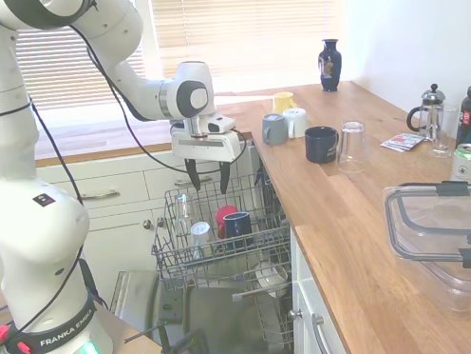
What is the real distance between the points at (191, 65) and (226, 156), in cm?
24.2
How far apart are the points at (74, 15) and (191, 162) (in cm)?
55.9
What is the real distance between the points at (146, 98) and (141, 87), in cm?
3.4
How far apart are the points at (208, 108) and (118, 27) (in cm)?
33.6
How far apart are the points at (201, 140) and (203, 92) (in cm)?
14.6
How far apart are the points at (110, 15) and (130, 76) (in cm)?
22.7
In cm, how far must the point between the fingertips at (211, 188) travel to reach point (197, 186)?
4.2
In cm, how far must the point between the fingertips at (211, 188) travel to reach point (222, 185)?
5.3
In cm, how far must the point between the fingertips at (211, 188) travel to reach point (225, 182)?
5.6
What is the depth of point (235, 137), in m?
0.959
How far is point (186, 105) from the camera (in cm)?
83.7
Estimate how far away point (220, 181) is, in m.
0.996
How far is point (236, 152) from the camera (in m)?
0.957
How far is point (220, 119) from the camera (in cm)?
95.2
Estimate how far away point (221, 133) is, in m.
0.932
